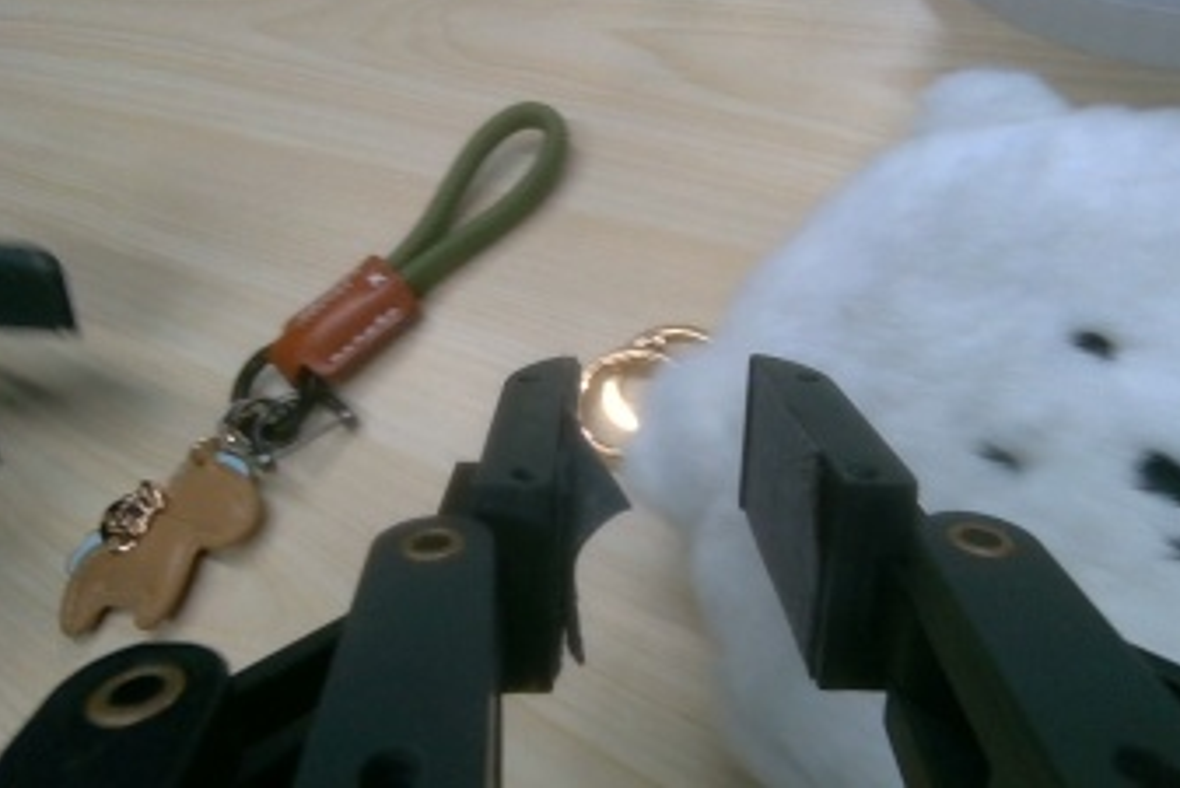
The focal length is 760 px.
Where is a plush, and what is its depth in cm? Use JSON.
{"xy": [1052, 288], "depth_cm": 13.5}
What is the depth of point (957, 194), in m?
0.141
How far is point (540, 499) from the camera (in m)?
0.072
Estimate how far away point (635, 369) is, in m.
0.179
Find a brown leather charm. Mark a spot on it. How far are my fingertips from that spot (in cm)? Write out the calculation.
Where the fingertips would meet: at (650, 411), depth ≈ 11.2 cm
Brown leather charm: at (166, 523), depth ≈ 18.6 cm
Forward = object depth − fingertip depth = 18.6 − 11.2 = 7.4 cm
Right of the fingertips ≈ -11.3 cm
Down from the fingertips ≈ 3.2 cm
Total distance = √(forward² + right² + down²) = √(7.4² + (-11.3)² + 3.2²) = 13.9 cm
